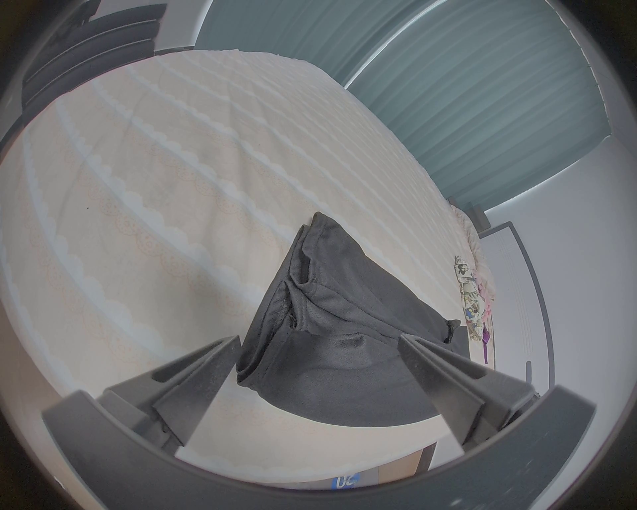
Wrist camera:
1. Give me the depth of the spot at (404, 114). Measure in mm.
Depth: 1027 millimeters.
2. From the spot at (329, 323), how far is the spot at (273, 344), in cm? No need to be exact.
Just about 6 centimeters.
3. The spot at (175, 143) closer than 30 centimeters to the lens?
yes
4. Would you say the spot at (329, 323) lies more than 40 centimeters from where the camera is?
no
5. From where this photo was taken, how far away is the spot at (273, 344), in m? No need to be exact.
0.13 meters from the camera.
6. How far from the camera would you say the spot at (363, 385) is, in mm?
Roughly 166 millimeters from the viewpoint.
